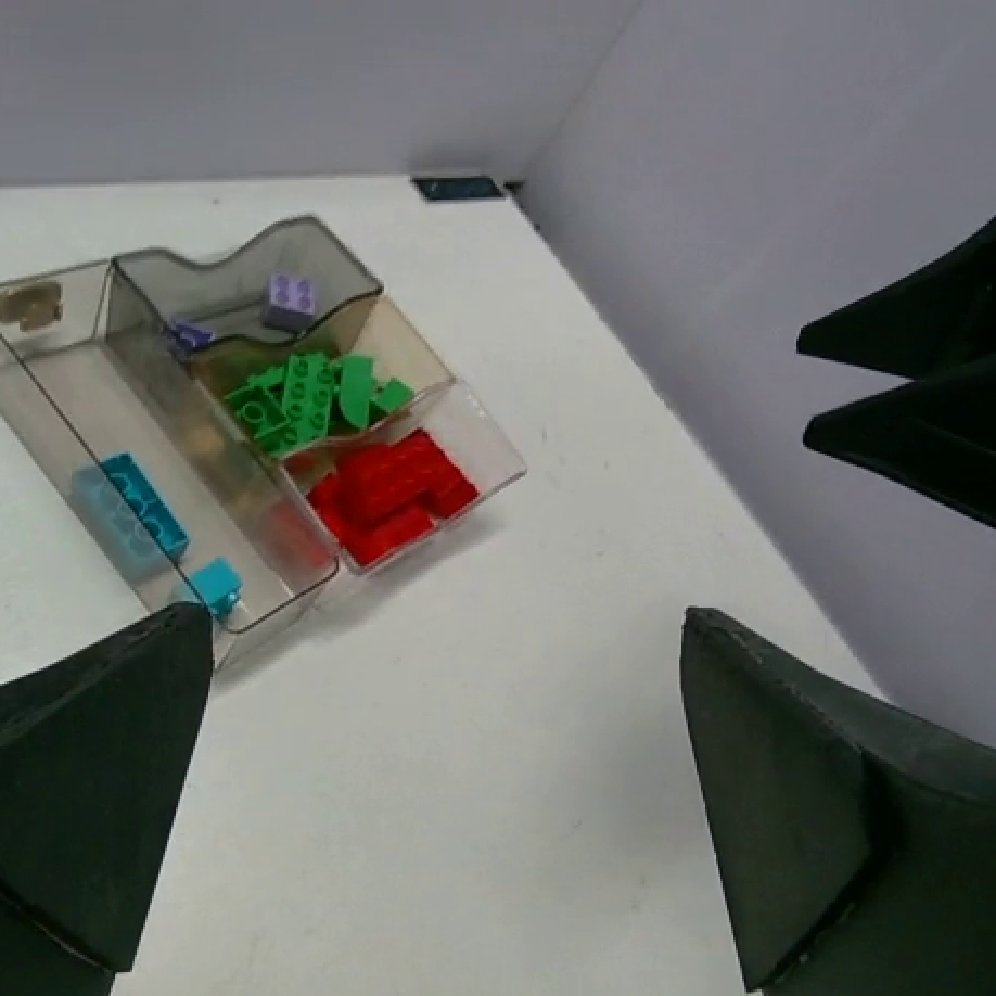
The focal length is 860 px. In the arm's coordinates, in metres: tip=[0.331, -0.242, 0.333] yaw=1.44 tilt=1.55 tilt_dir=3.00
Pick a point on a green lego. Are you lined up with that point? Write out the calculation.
Green lego: at (354, 367)
Going straight down, the gripper lands at: (120, 958)
Error right in the picture ≈ 0.048 m
Error up in the picture ≈ 0.336 m
Picture right, in the arm's axes = (cos(yaw), sin(yaw)) = (cos(1.44), sin(1.44)) = (0.130, 0.991)
Picture up, in the arm's axes = (-sin(yaw), cos(yaw)) = (-0.991, 0.130)
Move = error right · picture right + error up · picture up = 0.048 · (0.130, 0.991) + 0.336 · (-0.991, 0.130) = (-0.327, 0.091) m
New position = tip + move = (0.331, -0.242) + (-0.327, 0.091) = (0.004, -0.151) m
Length of the move = √((-0.327)² + 0.091²) = 0.339 m
Lined up (within 0.02 m)? 0.339 ≥ 0.02, so no
